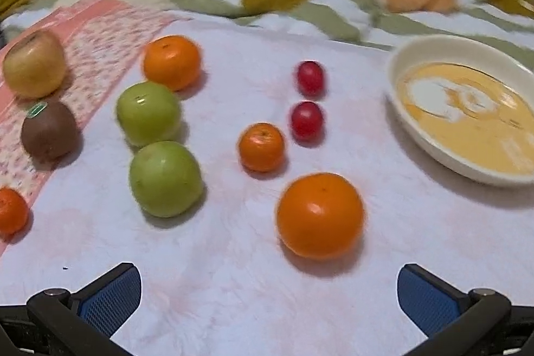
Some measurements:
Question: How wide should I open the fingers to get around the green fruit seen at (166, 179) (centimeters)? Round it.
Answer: Probably around 5 centimeters.

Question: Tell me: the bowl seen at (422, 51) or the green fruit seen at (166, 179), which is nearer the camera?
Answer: The green fruit is closer.

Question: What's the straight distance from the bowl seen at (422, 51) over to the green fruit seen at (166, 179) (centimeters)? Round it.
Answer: I get 30 centimeters.

